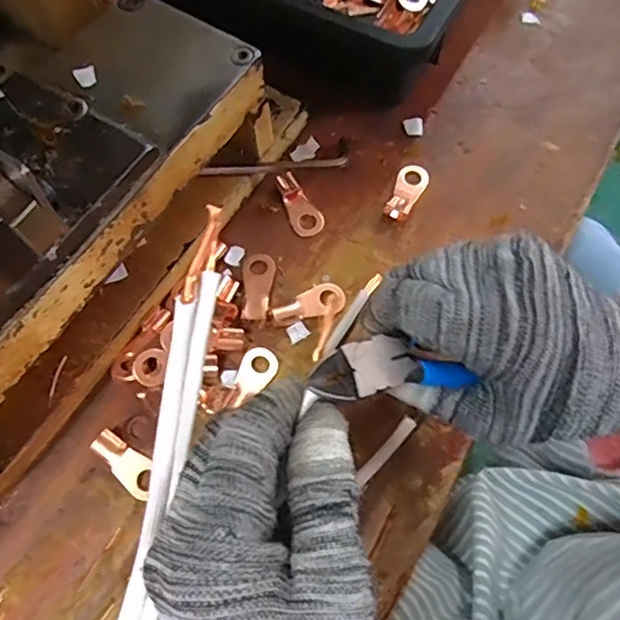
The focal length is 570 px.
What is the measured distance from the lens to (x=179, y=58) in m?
0.275

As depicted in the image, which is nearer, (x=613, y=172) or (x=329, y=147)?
(x=329, y=147)

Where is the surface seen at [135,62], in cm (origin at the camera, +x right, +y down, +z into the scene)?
(-8.4, -11.9, 27.5)

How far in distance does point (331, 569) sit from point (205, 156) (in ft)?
0.655

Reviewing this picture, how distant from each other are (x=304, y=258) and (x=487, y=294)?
0.458ft

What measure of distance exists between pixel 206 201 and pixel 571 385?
21.1 centimetres

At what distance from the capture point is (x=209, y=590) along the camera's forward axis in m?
0.156

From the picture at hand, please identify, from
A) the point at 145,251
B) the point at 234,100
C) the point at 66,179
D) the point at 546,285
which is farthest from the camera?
the point at 145,251

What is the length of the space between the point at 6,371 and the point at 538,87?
0.350m

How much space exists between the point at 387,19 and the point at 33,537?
368 millimetres

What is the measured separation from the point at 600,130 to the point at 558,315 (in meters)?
0.198

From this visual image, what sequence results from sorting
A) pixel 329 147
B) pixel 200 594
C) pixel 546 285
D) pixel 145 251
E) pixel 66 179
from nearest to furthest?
pixel 200 594 → pixel 546 285 → pixel 66 179 → pixel 145 251 → pixel 329 147

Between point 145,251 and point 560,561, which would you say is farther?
point 560,561

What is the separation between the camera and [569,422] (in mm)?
222

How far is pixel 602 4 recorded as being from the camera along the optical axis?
0.397 meters

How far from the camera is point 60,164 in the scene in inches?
9.57

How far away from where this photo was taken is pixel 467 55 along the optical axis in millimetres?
389

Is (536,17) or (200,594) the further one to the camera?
(536,17)

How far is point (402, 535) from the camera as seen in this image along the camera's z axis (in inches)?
10.72

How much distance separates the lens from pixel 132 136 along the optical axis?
0.822 ft

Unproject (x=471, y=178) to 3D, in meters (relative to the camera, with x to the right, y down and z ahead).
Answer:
(0.099, -0.081, 0.352)

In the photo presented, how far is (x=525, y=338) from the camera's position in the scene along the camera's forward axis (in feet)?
0.667

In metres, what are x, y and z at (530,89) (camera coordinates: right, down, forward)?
(0.143, -0.143, 0.372)
